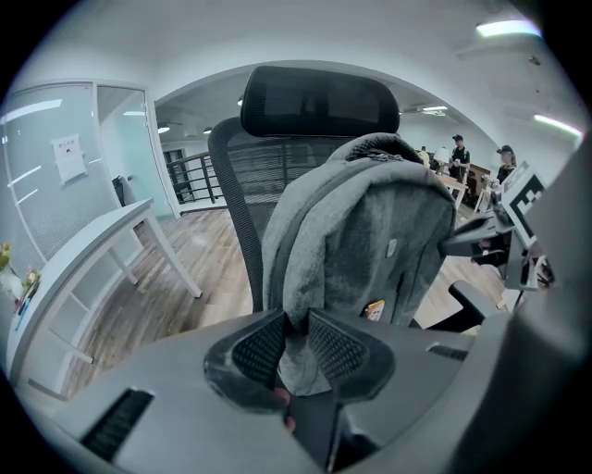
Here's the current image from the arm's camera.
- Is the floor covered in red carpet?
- No, it looks like wood planks.
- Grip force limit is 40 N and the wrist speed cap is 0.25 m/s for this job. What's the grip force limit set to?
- 40 N
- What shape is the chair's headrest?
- It's a wide rectangle with rounded corners.
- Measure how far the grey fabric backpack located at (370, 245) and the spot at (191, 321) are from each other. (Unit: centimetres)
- Approx. 117.7 cm
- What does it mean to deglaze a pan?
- Loosening browned bits with liquid
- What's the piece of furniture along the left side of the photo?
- It's a white table with slanted-looking legs.
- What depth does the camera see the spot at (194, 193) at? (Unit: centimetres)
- Approx. 252.3 cm
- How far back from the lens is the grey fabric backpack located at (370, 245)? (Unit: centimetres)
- Approx. 12.6 cm
